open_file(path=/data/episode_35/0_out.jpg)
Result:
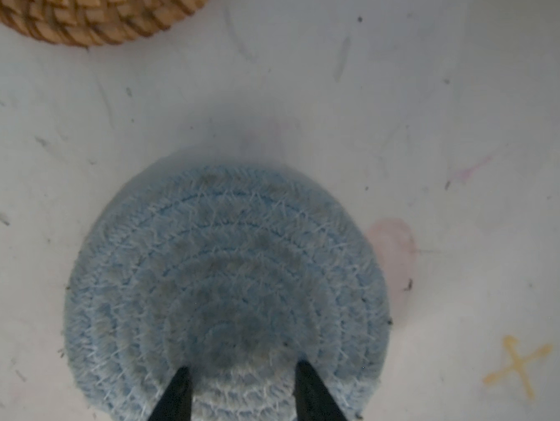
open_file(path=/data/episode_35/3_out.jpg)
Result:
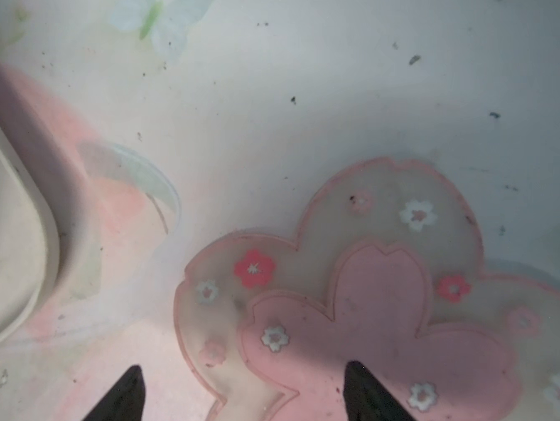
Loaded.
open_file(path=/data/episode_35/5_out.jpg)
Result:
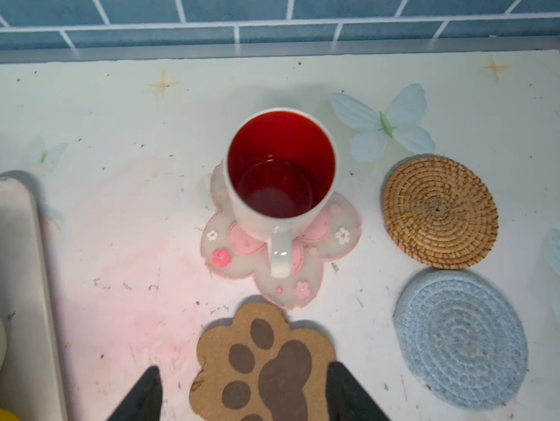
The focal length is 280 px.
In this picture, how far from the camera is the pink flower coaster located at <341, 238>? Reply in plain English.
The camera is 29.0 centimetres from the pink flower coaster located at <341, 238>.

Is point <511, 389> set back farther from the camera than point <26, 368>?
Yes.

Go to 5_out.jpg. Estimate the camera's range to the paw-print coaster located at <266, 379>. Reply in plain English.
The paw-print coaster located at <266, 379> sits about 24.3 centimetres away.

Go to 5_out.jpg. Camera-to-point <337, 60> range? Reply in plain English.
Approximately 36.2 centimetres.

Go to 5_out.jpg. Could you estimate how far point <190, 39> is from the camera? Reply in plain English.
The camera is 35.2 centimetres from point <190, 39>.

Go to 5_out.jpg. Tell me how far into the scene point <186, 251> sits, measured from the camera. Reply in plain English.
Its depth is about 26.9 centimetres.

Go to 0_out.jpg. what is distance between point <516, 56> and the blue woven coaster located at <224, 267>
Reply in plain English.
About 10.9 centimetres, straight-line.

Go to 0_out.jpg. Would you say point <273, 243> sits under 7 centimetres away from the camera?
No.

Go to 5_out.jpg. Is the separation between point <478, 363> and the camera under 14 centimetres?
No.

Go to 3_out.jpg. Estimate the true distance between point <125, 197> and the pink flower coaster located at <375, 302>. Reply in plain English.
The distance is about 11.4 centimetres.

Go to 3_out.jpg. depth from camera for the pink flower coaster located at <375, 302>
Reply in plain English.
11.8 centimetres or so.

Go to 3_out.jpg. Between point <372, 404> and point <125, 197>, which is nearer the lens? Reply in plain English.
Point <372, 404> is in front.

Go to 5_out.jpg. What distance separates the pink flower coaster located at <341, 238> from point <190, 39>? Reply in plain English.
About 29.7 centimetres, straight-line.

